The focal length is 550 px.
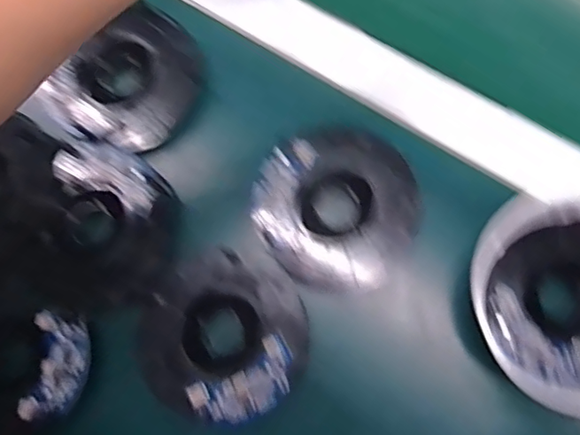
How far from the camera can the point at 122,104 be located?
369mm

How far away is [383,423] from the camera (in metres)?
0.354

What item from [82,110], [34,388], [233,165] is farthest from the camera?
[233,165]

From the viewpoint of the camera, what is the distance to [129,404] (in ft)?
1.144

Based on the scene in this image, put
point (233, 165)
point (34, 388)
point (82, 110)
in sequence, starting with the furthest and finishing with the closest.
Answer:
point (233, 165), point (82, 110), point (34, 388)

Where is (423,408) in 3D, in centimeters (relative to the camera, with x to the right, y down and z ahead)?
(8.6, 12.3, 34.7)

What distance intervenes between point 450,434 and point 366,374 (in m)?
0.064

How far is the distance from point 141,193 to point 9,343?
0.124 m

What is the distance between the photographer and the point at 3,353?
1.154ft

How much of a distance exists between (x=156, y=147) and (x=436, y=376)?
236 millimetres

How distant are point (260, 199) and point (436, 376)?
160mm

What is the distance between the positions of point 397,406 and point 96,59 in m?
0.306

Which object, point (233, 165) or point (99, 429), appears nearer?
point (99, 429)

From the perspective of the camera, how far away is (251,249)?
347mm

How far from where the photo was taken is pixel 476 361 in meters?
0.343

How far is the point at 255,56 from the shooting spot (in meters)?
0.407

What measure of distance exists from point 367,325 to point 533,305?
0.106 metres

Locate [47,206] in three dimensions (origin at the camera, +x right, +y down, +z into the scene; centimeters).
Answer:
(-15.5, -0.7, 36.2)

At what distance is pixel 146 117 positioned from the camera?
37.1cm

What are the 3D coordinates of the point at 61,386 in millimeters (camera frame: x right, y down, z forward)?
(-135, 100, 333)

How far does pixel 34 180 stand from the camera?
14.28 inches

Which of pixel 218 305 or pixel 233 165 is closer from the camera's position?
pixel 218 305

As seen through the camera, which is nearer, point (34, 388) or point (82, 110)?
point (34, 388)
